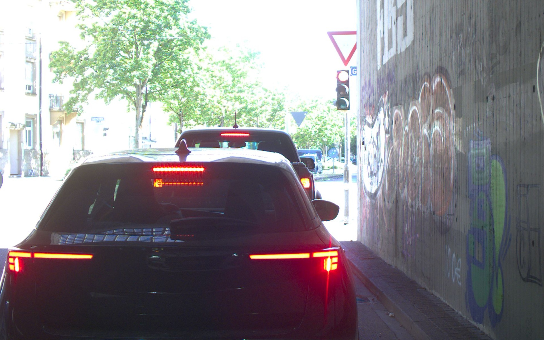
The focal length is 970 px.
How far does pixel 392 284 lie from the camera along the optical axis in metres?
10.9

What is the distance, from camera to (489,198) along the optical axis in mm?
7629

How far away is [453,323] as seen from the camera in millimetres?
8260

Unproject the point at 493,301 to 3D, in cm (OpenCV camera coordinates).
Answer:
(174, 104, 757)

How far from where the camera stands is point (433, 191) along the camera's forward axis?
1002cm

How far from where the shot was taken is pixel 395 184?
41.7ft

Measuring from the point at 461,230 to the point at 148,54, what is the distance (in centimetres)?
5018

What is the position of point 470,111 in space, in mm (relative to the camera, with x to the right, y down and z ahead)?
(1718, -473, 8337)

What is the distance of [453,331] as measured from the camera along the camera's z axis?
7918mm

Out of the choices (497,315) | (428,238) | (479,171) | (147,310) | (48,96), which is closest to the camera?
(147,310)

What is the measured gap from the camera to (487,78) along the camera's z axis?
769 centimetres

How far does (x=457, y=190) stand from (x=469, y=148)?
2.05 feet

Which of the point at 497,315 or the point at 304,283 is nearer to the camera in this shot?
the point at 304,283

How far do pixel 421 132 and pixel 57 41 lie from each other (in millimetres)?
53563

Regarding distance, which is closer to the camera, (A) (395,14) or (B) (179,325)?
(B) (179,325)

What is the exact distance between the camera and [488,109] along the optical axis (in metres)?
7.67

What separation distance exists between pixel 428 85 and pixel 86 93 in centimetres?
5065

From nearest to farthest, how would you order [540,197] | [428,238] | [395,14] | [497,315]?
[540,197], [497,315], [428,238], [395,14]

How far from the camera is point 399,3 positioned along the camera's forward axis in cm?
1216

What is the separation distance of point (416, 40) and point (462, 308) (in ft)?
11.6

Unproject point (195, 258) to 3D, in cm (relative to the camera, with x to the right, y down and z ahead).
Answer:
(-33, 40, 428)

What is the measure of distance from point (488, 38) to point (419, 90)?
130 inches
